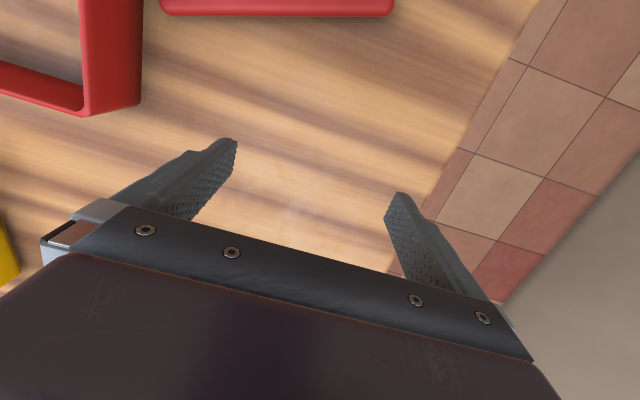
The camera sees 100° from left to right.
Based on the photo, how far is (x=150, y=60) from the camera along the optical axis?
233 mm

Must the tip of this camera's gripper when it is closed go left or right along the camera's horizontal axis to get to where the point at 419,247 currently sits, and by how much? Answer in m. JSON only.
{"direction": "right", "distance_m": 0.054}

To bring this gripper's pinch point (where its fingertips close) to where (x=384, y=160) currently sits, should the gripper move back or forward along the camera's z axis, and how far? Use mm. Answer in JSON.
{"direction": "forward", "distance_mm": 84}

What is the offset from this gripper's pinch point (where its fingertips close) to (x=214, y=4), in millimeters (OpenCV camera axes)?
(-75, -134, 16)

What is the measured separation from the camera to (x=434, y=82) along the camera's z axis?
237 millimetres

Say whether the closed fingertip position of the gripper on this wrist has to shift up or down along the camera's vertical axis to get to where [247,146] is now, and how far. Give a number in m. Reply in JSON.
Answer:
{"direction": "up", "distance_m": 0.041}

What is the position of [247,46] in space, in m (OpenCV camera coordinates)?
(-0.061, -0.129, 0.227)

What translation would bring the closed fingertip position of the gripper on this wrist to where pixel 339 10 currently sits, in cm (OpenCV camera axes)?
(1.8, -13.1, 1.8)

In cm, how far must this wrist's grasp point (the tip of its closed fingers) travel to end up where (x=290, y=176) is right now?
9.8

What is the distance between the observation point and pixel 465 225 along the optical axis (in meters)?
1.185

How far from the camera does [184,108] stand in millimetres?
250

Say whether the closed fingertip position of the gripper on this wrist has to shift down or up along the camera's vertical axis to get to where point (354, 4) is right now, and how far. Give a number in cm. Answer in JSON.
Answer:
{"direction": "up", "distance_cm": 13.3}

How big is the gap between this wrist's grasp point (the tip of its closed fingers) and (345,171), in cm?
9.6

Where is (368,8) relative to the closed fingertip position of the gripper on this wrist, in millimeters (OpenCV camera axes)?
(40, -131, 16)

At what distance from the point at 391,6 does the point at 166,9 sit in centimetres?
17.0

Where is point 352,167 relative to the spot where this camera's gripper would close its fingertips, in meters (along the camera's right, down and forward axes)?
(0.036, -0.021, 0.088)

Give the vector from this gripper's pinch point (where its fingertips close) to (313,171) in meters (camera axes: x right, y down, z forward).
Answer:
(-0.003, -0.017, 0.091)

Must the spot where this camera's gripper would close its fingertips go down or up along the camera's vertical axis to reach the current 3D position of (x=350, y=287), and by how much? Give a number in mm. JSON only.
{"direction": "down", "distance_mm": 35}
